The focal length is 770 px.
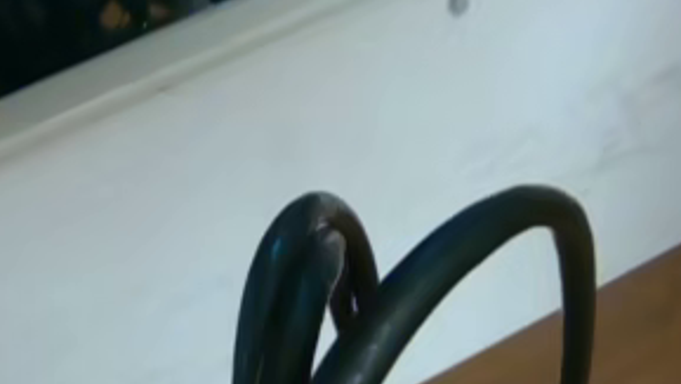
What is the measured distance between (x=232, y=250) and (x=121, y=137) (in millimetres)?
129

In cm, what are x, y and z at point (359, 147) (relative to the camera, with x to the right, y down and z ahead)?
(1.4, -3.5, 62.5)

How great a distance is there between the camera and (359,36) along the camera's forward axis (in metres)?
0.59

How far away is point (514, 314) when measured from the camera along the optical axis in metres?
0.76

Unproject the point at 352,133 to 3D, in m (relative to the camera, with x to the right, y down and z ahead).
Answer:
(0.008, -0.046, 0.618)

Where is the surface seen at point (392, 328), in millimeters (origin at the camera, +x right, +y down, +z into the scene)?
(5, 14, 78)

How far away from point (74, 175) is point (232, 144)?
119 mm

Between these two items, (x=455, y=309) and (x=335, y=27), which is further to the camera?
(x=455, y=309)

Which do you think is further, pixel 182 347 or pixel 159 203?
pixel 182 347

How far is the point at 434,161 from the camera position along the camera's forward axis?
0.66 metres

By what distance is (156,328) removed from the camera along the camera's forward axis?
601mm

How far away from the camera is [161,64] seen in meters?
0.55

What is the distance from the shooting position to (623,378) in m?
0.68

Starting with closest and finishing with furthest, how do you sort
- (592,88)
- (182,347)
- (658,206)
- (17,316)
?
(17,316) → (182,347) → (592,88) → (658,206)

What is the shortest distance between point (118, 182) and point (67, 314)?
0.366 feet

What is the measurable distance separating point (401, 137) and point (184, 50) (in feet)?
0.63

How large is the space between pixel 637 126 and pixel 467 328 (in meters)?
0.24

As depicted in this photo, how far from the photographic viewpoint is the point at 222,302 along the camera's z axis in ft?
2.03

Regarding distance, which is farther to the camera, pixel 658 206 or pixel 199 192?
pixel 658 206

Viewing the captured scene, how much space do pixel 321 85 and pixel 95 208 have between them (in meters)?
0.19

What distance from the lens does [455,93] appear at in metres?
0.65

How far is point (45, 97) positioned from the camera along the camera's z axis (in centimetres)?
53.6

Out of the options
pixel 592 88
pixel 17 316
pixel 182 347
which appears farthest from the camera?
pixel 592 88
